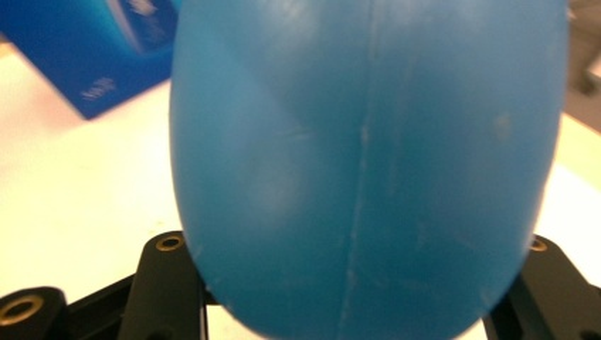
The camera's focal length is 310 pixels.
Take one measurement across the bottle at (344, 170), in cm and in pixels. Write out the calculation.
Actual size ~ 7.2 cm
Edges: (173, 170), (547, 170)
Size in the image = 547 - 173 = 374 px
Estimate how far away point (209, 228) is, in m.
0.062
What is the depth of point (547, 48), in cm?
5.1
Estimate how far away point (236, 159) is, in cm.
5.5
